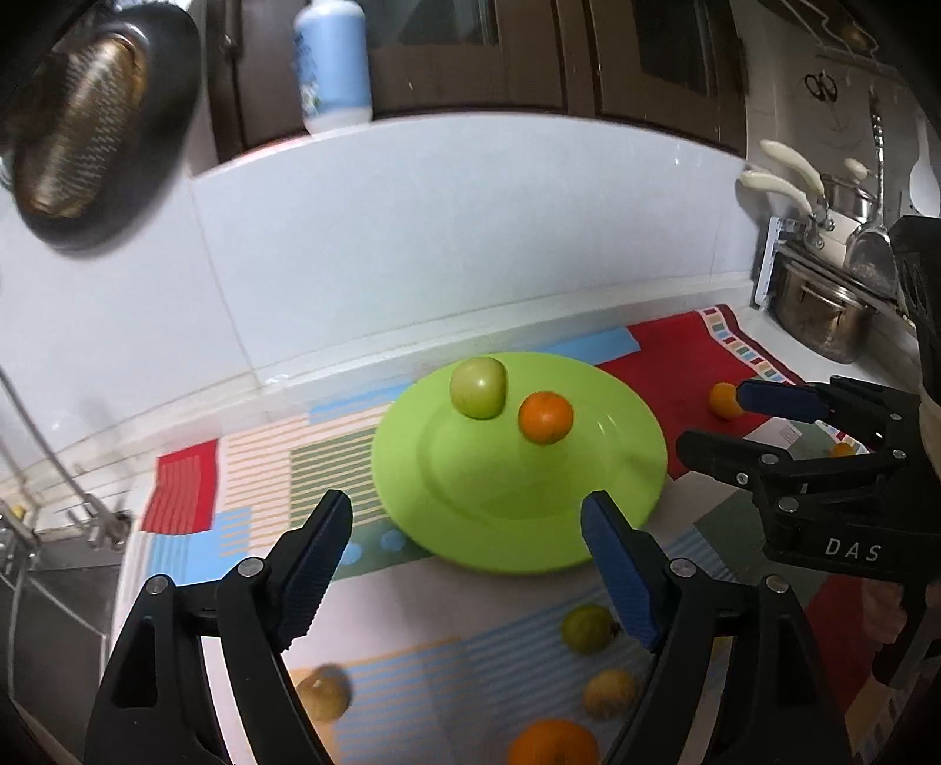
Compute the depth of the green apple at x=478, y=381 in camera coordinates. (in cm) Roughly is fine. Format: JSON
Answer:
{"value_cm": 29}
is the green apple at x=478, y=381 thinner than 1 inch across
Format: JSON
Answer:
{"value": false}
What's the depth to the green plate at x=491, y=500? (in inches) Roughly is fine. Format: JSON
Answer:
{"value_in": 9}
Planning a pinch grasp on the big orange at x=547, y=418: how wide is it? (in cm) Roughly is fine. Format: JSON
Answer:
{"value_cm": 4}
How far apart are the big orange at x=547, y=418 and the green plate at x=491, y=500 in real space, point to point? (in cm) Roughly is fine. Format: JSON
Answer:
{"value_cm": 7}
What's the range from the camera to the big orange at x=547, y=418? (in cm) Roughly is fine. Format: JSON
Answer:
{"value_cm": 25}
